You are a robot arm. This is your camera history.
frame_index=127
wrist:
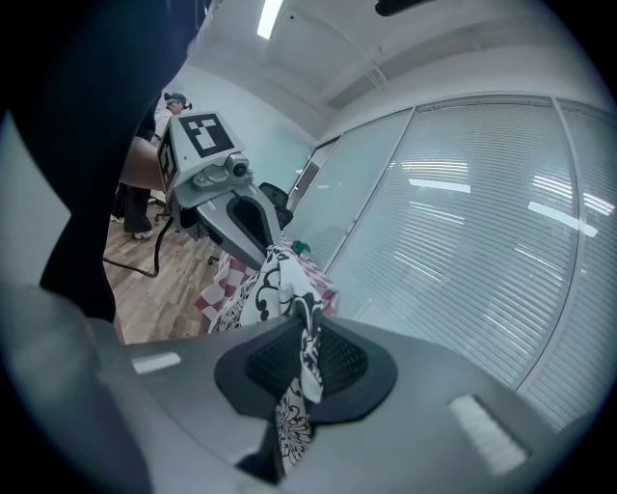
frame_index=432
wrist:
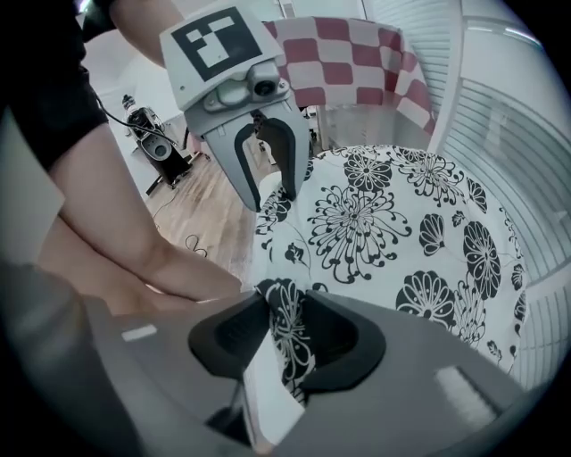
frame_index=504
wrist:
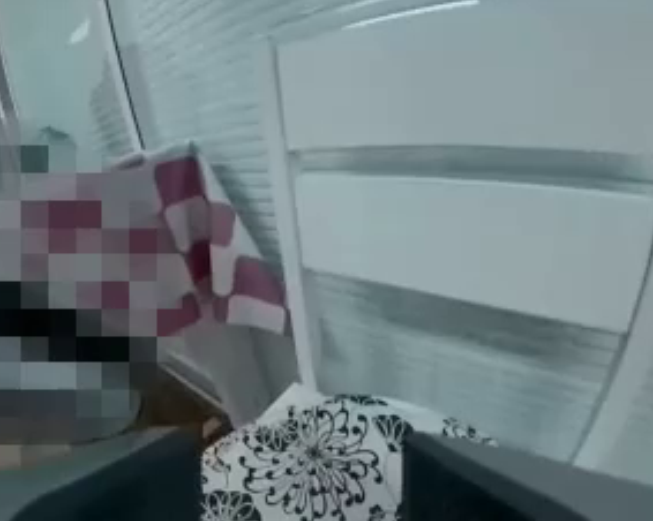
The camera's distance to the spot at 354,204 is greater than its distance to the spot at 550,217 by 3.7 inches.
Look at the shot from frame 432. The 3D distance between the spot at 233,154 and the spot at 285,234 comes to 3.7 inches.
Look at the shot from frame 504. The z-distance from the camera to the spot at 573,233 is 9.0 inches.
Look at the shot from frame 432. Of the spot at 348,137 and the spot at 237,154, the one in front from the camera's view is the spot at 237,154.
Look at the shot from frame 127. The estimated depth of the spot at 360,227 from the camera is 36.0 inches.
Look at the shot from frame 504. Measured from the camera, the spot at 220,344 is 26.9 inches away.
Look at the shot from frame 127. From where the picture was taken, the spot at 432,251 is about 20.7 inches away.
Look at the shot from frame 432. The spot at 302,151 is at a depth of 5.5 inches.
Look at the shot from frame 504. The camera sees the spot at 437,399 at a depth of 19.8 inches.
